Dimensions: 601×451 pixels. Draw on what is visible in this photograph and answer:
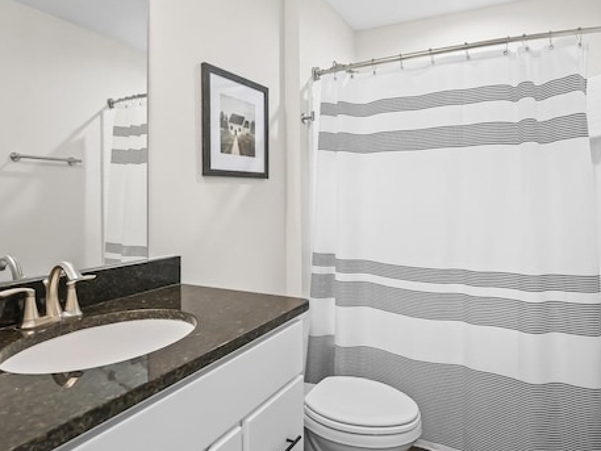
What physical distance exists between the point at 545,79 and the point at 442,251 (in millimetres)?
874

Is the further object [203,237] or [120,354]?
[203,237]

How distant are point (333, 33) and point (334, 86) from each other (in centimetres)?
68

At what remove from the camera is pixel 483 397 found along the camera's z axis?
68.9 inches

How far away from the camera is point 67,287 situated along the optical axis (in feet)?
3.69

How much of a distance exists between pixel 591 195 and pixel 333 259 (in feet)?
3.98

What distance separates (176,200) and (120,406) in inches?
39.3

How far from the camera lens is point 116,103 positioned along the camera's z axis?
4.23 ft

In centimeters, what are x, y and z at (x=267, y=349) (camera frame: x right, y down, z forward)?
(-8, 31, 103)

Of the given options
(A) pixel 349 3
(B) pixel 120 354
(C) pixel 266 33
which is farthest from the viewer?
(A) pixel 349 3

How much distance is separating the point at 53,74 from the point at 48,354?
75 centimetres

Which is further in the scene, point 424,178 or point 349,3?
point 349,3

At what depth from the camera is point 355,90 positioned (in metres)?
2.00

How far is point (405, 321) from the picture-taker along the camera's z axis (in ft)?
6.27

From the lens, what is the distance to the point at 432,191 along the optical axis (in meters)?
1.81

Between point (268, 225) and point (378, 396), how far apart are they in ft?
3.17

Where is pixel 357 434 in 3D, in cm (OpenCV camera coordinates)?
(21, 76, 148)

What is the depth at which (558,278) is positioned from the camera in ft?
5.06

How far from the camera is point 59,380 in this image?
725 millimetres

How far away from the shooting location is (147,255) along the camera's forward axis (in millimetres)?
1439

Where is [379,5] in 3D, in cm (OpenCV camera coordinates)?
(52, -145, 242)

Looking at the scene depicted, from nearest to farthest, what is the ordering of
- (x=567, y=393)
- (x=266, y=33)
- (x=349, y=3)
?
(x=567, y=393) < (x=266, y=33) < (x=349, y=3)

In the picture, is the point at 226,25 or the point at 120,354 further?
the point at 226,25
